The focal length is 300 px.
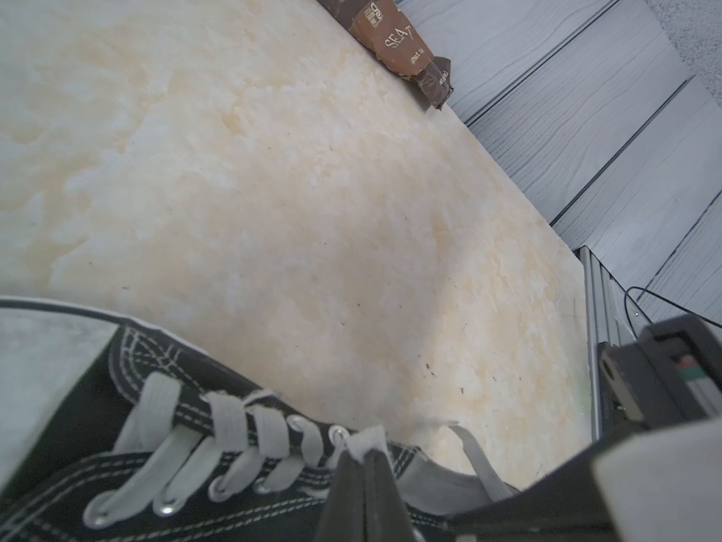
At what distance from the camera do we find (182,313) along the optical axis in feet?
0.473

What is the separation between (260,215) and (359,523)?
0.169 m

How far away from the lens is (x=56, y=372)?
84mm

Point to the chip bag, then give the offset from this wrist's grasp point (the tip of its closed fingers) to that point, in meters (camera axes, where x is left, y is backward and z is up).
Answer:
(398, 43), offset (-0.048, -0.300, 0.320)

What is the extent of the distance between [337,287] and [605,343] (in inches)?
15.13

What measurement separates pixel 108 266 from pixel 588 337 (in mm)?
498

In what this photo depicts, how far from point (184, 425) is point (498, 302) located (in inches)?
11.67

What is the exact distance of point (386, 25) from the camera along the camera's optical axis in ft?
1.281

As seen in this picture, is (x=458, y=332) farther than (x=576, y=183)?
No

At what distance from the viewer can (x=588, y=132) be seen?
470 mm

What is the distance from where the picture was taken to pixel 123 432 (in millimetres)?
84

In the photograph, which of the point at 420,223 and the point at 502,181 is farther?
the point at 502,181

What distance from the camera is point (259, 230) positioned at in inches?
7.44

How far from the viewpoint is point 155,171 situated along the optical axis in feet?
0.549

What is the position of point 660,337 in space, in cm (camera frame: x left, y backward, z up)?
(-9.1, -9.3, -1.9)

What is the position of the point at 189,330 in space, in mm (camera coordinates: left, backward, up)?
(83, -142, -27)

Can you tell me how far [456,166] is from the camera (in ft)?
1.294

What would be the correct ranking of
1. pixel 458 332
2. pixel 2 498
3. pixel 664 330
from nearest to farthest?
pixel 2 498 < pixel 664 330 < pixel 458 332
